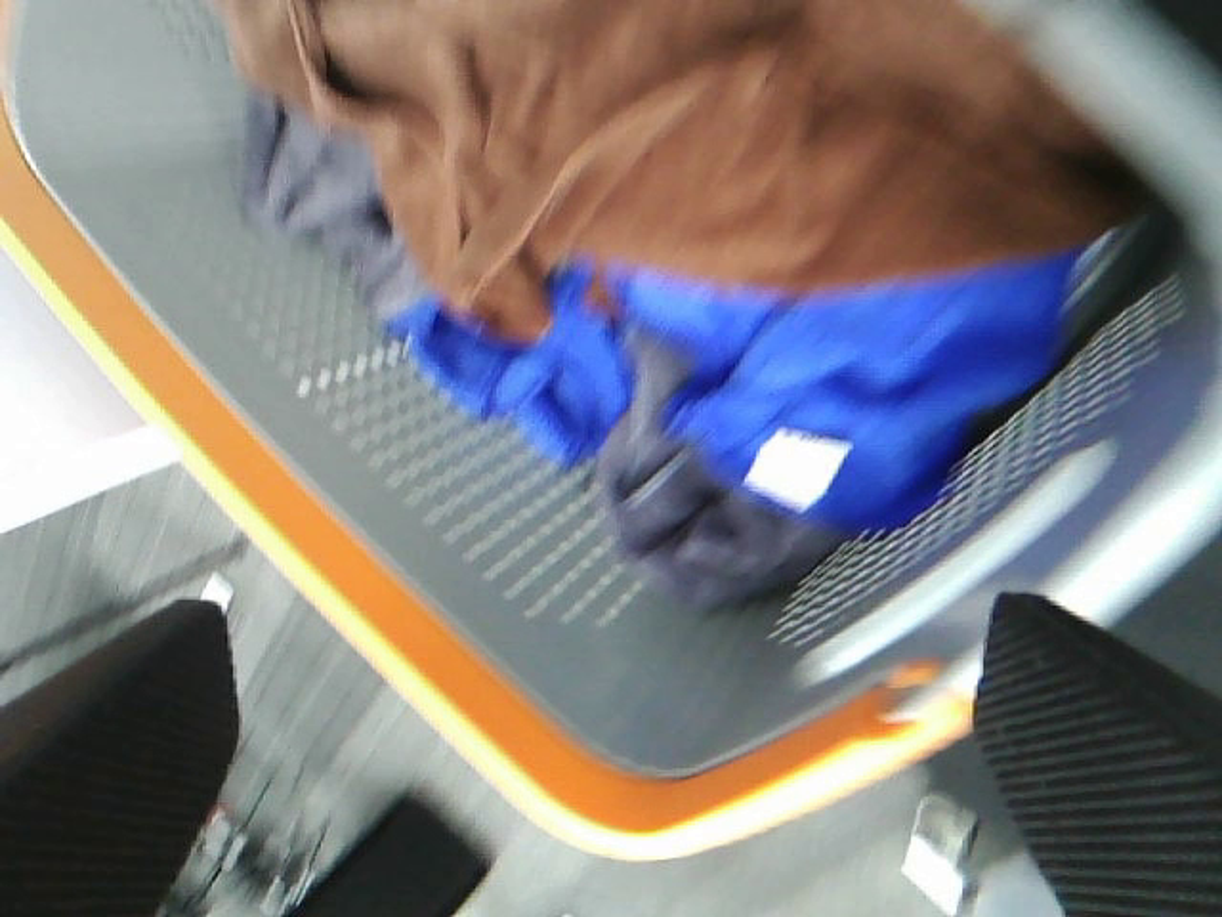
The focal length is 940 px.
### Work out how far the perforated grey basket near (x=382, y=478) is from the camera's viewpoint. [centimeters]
35.8 centimeters

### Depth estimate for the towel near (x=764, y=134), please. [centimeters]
31.1 centimeters

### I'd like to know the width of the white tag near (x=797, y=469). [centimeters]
2.9 centimeters

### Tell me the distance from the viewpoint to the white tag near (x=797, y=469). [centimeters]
34.8 centimeters

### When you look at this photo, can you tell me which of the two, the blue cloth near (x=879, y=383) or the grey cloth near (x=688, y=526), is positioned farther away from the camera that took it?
the grey cloth

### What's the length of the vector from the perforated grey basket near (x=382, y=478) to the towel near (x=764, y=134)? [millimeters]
186 millimeters

